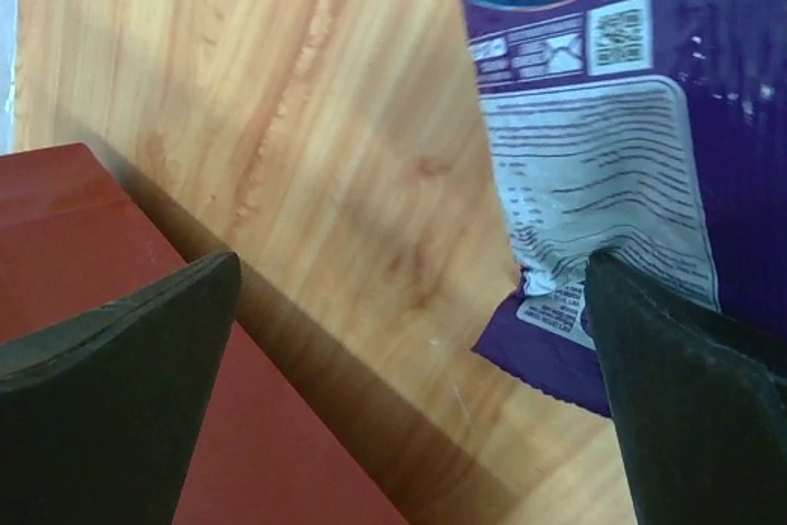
The fingertips would draw even with the purple packet after a forward move of 0.6 cm.
The side of the gripper that the purple packet is on is the right.
